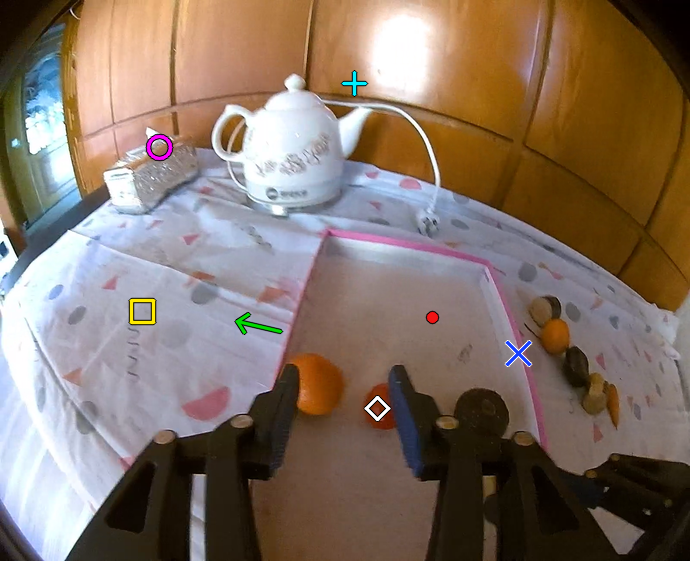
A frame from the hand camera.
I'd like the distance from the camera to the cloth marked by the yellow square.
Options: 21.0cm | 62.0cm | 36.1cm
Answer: 21.0cm
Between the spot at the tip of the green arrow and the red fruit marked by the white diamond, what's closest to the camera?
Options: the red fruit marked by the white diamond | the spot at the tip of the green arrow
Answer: the red fruit marked by the white diamond
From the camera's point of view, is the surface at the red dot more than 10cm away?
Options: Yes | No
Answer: Yes
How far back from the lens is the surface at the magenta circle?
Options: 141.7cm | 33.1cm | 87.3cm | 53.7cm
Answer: 33.1cm
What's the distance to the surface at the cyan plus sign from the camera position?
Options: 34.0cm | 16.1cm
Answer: 34.0cm
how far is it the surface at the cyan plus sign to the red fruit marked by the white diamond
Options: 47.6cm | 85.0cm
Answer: 47.6cm
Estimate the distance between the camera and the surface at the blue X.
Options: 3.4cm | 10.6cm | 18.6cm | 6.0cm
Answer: 18.6cm
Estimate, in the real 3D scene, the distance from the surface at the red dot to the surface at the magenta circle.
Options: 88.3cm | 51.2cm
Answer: 51.2cm
